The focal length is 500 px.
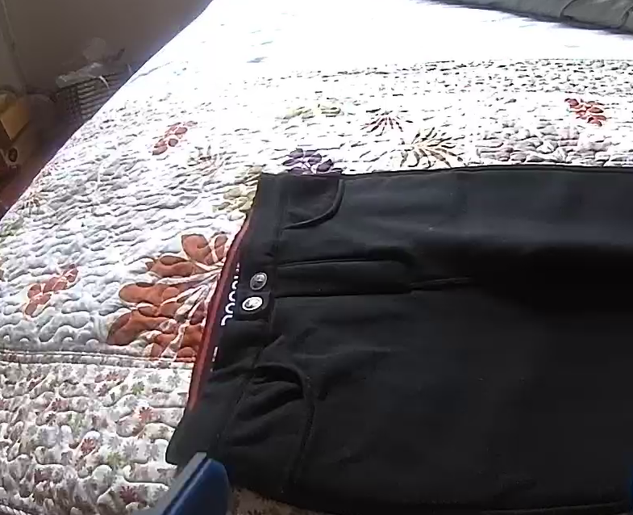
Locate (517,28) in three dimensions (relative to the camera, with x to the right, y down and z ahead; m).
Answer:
(0.373, -0.476, 0.873)

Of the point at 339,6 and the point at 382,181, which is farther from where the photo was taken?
the point at 339,6

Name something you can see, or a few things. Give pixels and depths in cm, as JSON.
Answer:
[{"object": "floral quilt", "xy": [123, 311], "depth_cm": 43.7}]

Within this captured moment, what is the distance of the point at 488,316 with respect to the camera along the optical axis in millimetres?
334

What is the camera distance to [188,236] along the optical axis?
0.500 metres

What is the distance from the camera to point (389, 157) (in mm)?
540

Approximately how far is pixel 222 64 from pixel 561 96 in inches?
25.48

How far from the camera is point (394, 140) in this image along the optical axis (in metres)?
0.567

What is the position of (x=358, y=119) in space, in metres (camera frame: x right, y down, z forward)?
(0.048, -0.179, 0.629)

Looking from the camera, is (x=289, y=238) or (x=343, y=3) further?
(x=343, y=3)

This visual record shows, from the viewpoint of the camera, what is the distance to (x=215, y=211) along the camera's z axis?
0.524m

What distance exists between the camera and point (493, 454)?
0.263 metres

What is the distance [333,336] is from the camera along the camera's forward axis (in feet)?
1.155

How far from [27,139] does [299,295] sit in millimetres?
2537

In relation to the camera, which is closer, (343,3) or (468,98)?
(468,98)

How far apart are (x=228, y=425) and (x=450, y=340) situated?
0.161 metres

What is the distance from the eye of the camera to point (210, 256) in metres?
0.468

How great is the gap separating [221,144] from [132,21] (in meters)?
2.058
